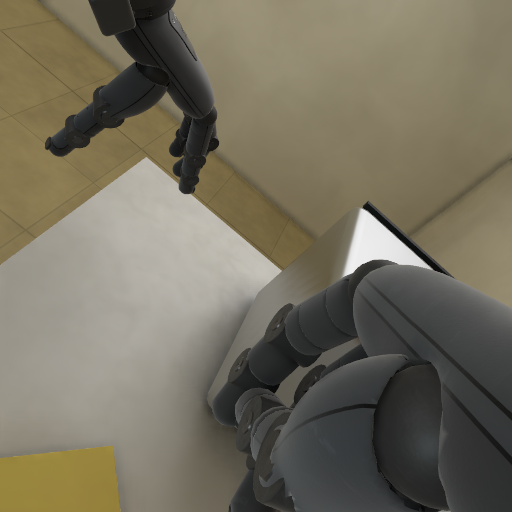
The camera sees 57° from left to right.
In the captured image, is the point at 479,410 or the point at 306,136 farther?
the point at 306,136

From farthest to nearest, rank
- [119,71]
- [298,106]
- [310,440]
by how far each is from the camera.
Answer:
[119,71] > [298,106] > [310,440]

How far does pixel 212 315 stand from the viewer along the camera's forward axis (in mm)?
511

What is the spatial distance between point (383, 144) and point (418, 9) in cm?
56.2

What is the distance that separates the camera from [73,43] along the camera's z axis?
2288 millimetres

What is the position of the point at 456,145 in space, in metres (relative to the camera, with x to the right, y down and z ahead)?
(0.890, -0.491, 2.100)

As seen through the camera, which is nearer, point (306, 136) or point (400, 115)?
point (400, 115)

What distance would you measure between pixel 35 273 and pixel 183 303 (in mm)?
147

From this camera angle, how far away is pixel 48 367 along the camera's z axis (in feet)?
1.222

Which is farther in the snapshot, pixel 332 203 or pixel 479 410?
pixel 332 203

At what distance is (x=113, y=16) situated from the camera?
0.742 feet

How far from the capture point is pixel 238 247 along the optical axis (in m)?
0.609

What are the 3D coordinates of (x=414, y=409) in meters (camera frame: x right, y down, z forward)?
(0.027, 0.026, 0.079)

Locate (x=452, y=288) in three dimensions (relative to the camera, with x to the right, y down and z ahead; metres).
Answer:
(0.042, 0.007, 0.101)

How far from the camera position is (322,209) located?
2461 mm

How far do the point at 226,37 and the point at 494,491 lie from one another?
2.330 metres

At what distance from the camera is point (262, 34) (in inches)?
82.50

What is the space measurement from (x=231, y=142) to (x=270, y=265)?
1887 millimetres

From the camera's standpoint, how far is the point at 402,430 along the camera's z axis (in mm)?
79

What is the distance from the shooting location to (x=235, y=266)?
1.913 feet

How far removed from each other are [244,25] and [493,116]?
114.4 centimetres

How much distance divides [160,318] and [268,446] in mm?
358

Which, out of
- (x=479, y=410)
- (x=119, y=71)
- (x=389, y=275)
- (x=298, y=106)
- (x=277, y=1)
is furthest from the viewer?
(x=119, y=71)
